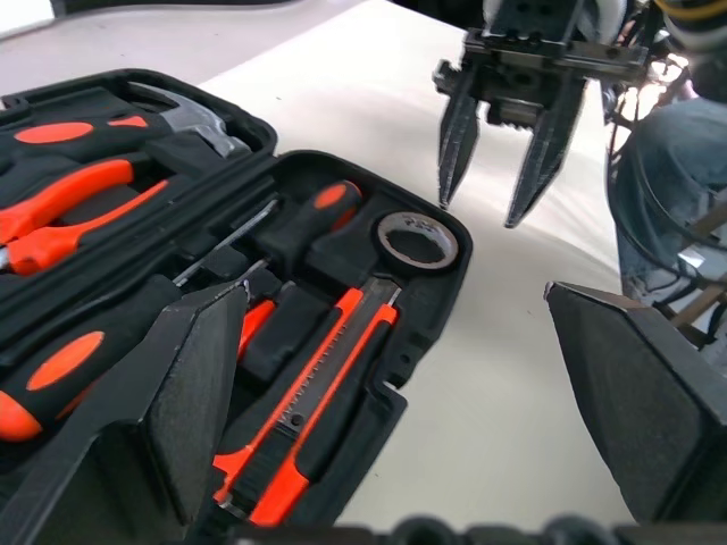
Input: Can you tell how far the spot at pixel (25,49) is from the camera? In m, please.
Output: 0.340
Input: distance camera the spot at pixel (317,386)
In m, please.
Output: 0.191
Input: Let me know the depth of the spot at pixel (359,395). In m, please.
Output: 0.192
